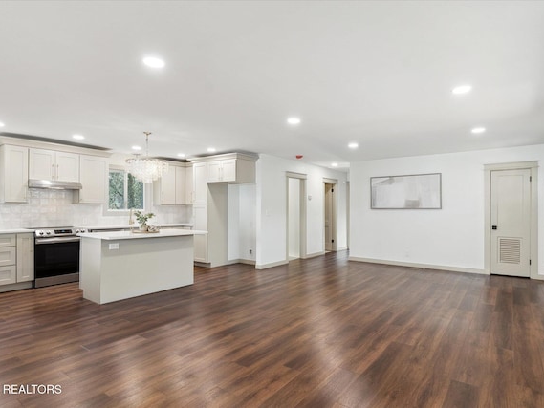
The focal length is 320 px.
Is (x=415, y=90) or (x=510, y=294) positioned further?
(x=510, y=294)

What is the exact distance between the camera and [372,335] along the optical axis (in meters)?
3.17

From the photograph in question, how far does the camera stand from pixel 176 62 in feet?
8.57

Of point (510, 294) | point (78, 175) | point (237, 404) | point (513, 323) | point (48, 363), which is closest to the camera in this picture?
point (237, 404)

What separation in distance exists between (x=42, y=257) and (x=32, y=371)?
3345mm

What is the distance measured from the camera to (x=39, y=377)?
8.01 ft

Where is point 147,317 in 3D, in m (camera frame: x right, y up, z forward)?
(-1.45, -1.33, 3.77)

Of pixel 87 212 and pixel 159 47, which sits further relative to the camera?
pixel 87 212

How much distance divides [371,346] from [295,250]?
545cm

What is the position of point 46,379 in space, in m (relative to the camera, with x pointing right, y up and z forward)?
(-1.67, -1.30, 2.41)

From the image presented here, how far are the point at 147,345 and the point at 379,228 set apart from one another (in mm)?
5713

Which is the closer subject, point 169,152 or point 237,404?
point 237,404

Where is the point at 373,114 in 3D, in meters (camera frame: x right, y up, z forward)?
(1.26, 1.11, 3.91)

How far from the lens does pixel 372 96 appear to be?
3326 mm

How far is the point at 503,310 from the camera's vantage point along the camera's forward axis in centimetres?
392

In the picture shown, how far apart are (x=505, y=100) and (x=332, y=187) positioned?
6.11m

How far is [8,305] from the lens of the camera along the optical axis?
432 cm

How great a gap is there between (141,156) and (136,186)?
0.74 metres

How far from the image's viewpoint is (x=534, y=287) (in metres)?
5.06

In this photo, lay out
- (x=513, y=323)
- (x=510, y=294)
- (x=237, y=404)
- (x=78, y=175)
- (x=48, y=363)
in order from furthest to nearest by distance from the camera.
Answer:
(x=78, y=175)
(x=510, y=294)
(x=513, y=323)
(x=48, y=363)
(x=237, y=404)

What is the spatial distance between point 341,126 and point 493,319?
303 centimetres

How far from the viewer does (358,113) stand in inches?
153

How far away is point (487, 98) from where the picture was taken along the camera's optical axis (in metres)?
3.32
